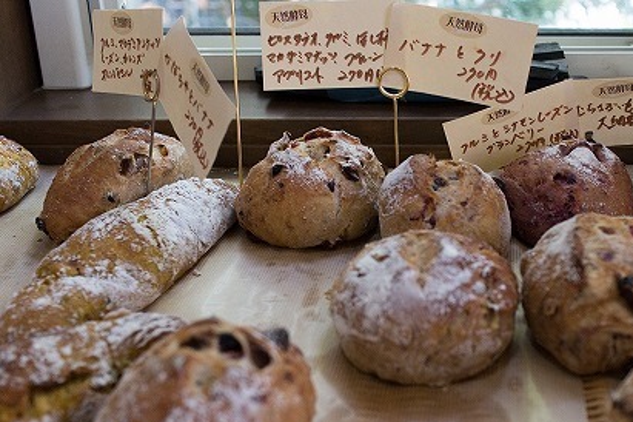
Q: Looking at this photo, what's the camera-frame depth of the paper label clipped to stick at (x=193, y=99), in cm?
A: That's 81.2 cm.
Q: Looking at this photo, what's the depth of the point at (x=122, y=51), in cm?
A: That's 86.8 cm.
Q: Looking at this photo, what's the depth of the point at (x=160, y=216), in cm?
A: That's 77.4 cm.
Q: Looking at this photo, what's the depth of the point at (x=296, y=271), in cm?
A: That's 79.0 cm.
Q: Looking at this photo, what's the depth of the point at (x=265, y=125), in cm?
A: That's 95.4 cm.
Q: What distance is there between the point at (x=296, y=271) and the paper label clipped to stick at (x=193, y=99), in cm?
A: I get 13.2 cm.
